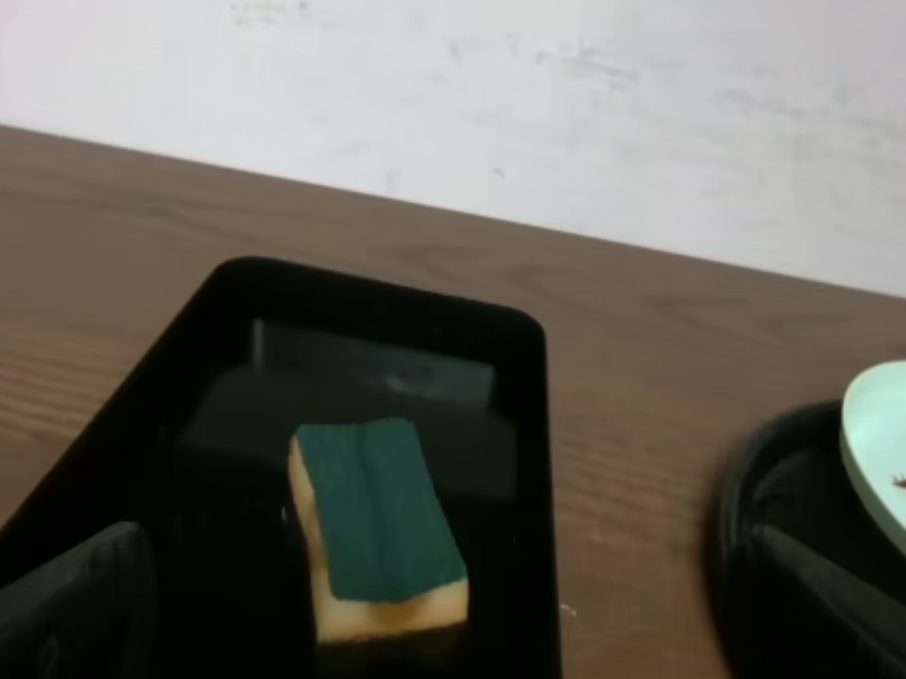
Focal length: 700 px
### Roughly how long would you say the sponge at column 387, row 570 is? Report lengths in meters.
0.088 m

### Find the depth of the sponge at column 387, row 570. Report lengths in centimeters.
25.7 cm

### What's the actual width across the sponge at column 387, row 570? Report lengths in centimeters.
5.4 cm

